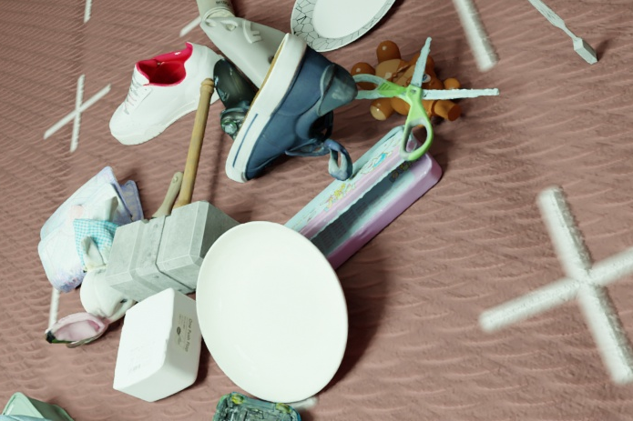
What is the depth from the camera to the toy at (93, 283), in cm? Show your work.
Edge pixels: (106, 219), (69, 348)
Real span across the view ≈ 17.8 cm
Span in the image = √((106 - 69)² + (348 - 219)²) = 134 px
Focal length ≈ 840 px
Depth = focal length × real span / span in the image = 840 × 17.8 / 134 = 111.6 cm
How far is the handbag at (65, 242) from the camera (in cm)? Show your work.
Edge pixels: (134, 182), (45, 275)
Real span across the view ≈ 18.7 cm
Span in the image = √((134 - 45)² + (275 - 182)²) = 129 px
Depth = focal length × real span / span in the image = 840 × 18.7 / 129 = 121.8 cm
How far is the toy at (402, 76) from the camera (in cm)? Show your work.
Edge pixels: (360, 84), (462, 84)
Real span across the view ≈ 11.3 cm
Span in the image = 462 - 360 = 102 px
Depth = focal length × real span / span in the image = 840 × 11.3 / 102 = 93.1 cm
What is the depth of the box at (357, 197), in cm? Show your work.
Edge pixels: (319, 250), (429, 154)
Real span across the view ≈ 15.8 cm
Span in the image = √((429 - 319)² + (250 - 154)²) = 146 px
Depth = focal length × real span / span in the image = 840 × 15.8 / 146 = 90.9 cm
